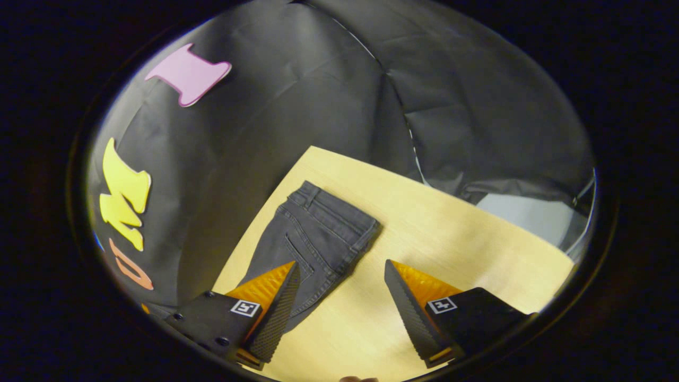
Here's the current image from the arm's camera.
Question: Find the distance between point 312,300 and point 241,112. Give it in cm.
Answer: 44.4 centimeters

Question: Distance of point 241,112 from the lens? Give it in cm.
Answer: 30.1 centimeters

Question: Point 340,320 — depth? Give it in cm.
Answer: 15.3 centimeters

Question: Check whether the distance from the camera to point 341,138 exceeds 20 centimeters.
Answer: yes

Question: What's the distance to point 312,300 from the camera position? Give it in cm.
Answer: 18.2 centimeters

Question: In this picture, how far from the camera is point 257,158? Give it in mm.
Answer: 396 millimeters

